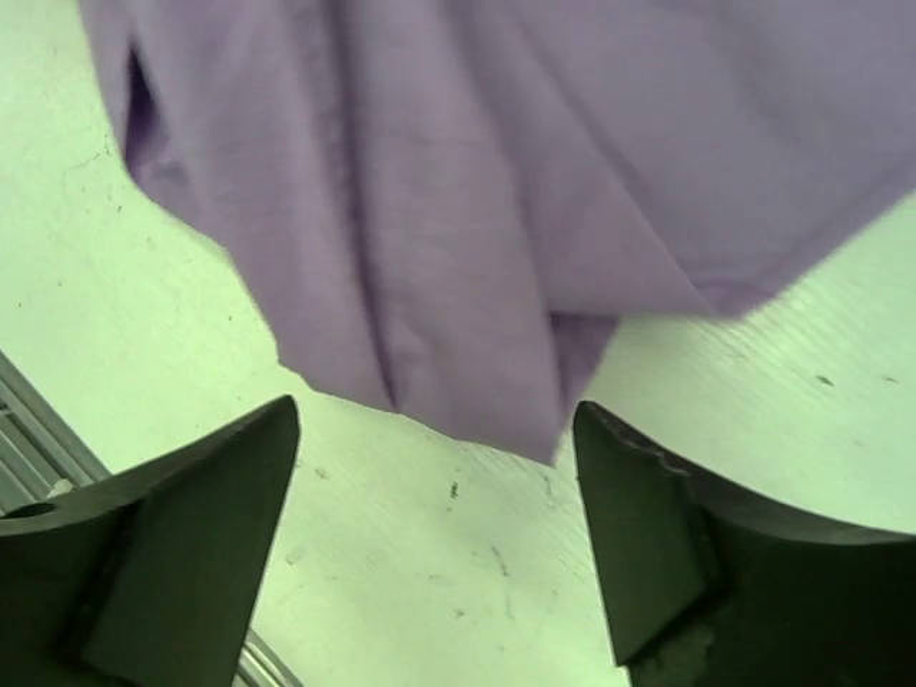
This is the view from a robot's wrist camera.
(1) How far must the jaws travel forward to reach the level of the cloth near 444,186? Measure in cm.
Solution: 10.2
